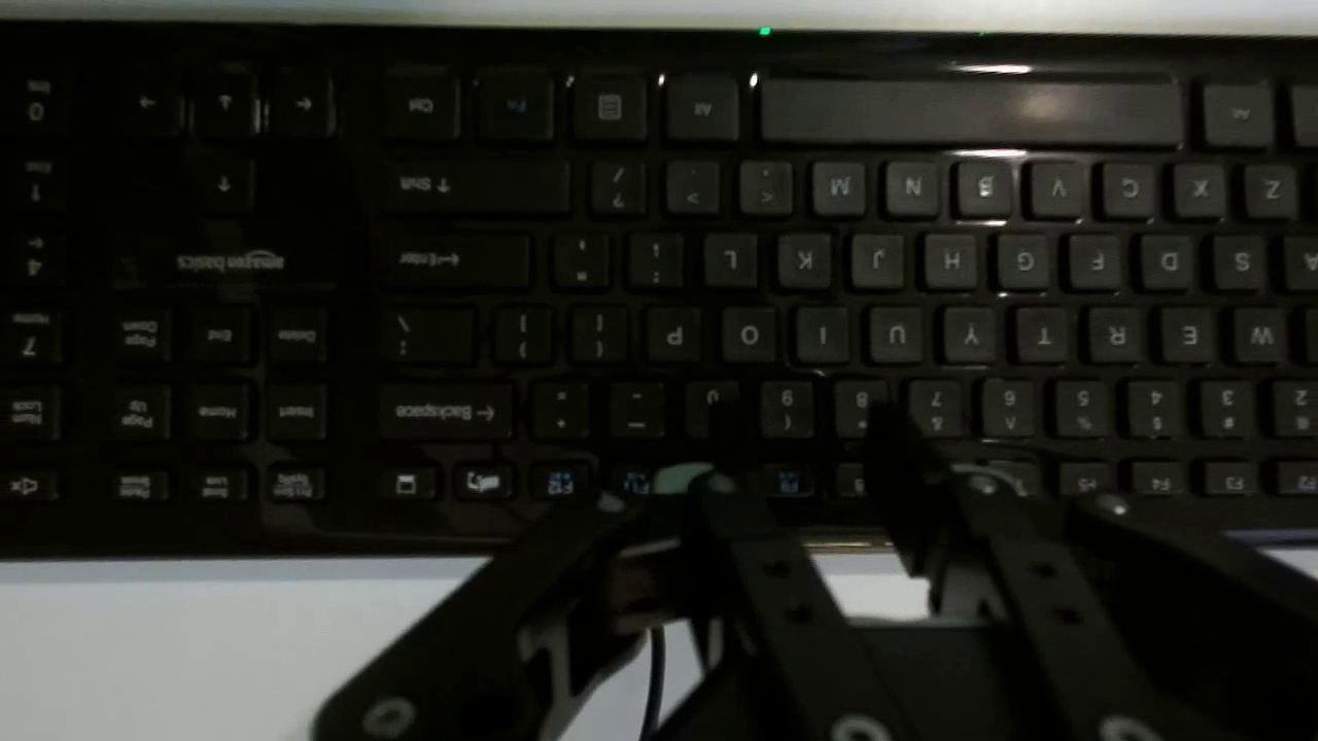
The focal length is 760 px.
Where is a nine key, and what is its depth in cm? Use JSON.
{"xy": [788, 409], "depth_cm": 19.1}
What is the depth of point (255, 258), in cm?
19.0
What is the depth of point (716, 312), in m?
0.192
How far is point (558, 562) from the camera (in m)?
0.104
